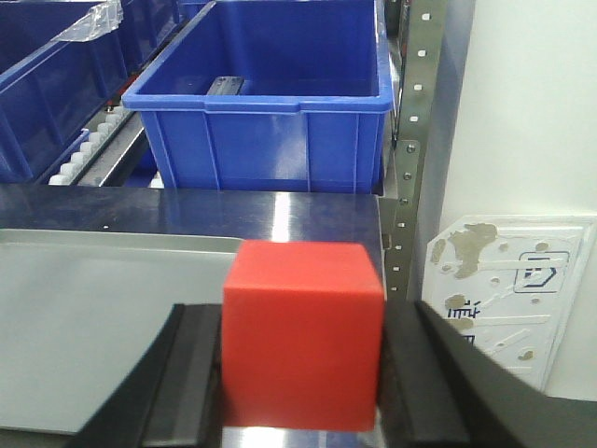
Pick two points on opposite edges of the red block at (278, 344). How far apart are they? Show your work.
Real size ≈ 3.4 cm
Opposite edges: (221, 343), (380, 347)
Apparent size = √((380 − 221)² + (347 − 343)²) = 159 px
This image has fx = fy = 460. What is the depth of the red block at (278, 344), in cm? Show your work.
Depth = focal length × real size ÷ apparent size = 460 × 3.4 ÷ 159 = 9.8 cm
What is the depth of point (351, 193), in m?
0.65
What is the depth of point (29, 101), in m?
0.73
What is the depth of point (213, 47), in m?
0.93
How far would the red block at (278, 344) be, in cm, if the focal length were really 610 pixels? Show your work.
Depth = focal length × real size ÷ apparent size = 610 × 3.4 ÷ 159 = 13.0 cm
